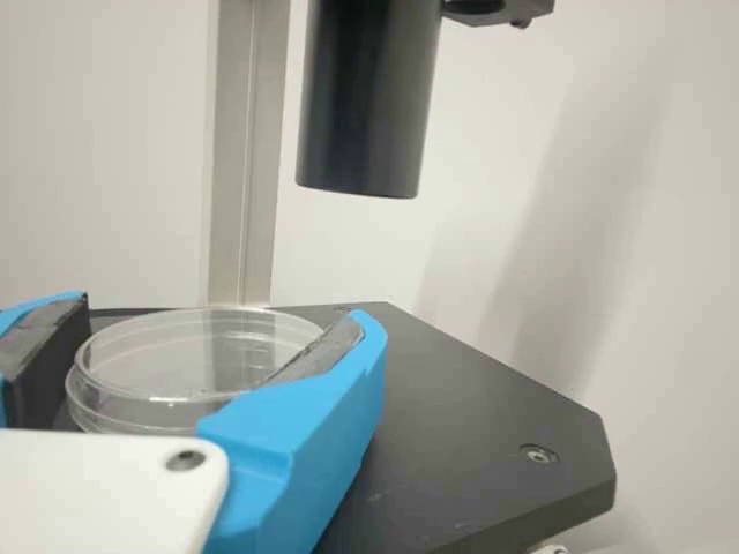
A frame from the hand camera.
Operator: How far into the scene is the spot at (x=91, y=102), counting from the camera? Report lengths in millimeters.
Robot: ~665 millimeters
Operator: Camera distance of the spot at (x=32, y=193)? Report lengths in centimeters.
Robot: ~70 centimeters
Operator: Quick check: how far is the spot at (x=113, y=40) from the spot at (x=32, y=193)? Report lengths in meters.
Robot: ~0.24 meters
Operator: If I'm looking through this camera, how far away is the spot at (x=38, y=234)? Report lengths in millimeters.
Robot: ~720 millimeters
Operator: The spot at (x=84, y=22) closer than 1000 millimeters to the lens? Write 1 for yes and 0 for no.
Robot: 1
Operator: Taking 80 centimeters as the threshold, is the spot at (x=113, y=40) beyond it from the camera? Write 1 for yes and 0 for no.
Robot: 0
